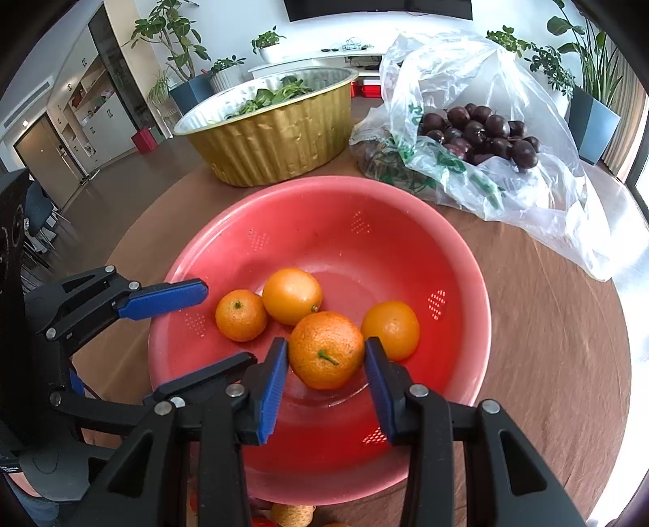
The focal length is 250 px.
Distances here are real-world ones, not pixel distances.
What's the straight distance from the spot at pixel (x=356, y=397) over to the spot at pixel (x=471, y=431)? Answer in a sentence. In the real scene, the spot at pixel (x=356, y=397) and the spot at pixel (x=471, y=431) are separated by 8.6 cm, point to point.
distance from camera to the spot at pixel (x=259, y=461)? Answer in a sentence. The depth of the spot at pixel (x=259, y=461) is 9.2 cm.
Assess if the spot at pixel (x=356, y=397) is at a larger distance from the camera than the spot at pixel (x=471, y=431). yep
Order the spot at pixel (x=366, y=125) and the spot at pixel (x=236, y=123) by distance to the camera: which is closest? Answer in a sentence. Looking at the spot at pixel (x=366, y=125) and the spot at pixel (x=236, y=123), what sits nearer the lens is the spot at pixel (x=236, y=123).
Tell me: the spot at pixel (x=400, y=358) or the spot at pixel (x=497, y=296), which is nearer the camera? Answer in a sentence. Of the spot at pixel (x=400, y=358) and the spot at pixel (x=497, y=296), the shallower in depth is the spot at pixel (x=400, y=358).
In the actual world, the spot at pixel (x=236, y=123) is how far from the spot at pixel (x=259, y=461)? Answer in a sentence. A straight line from the spot at pixel (x=236, y=123) to the spot at pixel (x=259, y=461) would be 25.4 cm long.
